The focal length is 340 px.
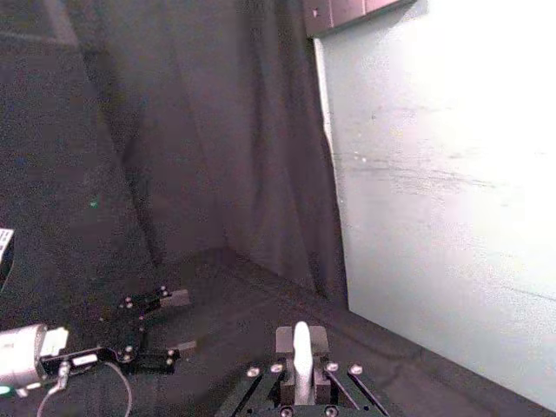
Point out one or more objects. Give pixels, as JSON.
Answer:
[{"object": "spoon", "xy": [301, 346]}]

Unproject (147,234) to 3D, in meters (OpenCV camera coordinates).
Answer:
(-0.315, 0.063, 0.827)

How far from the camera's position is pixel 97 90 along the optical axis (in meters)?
0.71

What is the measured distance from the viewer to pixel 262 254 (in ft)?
3.12

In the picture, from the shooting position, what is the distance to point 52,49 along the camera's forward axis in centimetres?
65.4

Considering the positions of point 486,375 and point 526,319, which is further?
point 486,375

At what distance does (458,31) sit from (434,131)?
6.91 inches

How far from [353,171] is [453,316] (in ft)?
1.32

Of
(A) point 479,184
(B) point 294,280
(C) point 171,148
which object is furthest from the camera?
(B) point 294,280

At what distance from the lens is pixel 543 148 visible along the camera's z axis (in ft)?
1.76

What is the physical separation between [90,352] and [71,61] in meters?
0.59

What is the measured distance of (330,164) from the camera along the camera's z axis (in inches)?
34.65

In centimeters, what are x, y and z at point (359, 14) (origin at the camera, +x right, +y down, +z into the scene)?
(16.4, -39.2, 68.3)

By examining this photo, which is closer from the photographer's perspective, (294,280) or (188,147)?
(188,147)

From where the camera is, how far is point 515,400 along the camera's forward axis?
34.5 cm

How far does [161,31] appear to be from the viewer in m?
0.74

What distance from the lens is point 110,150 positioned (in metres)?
0.74

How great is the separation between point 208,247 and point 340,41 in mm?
603
